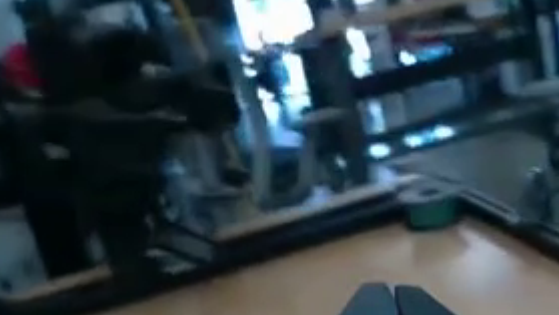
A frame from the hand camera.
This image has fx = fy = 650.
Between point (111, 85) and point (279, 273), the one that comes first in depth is point (111, 85).
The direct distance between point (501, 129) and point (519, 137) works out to ten centimetres.
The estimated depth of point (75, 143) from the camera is forty-nine centimetres.
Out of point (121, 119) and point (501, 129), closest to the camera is point (121, 119).
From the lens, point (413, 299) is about ten centimetres away.
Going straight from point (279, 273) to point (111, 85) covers twenty-six centimetres.
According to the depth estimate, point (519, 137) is three hundred twenty-two centimetres from the camera.
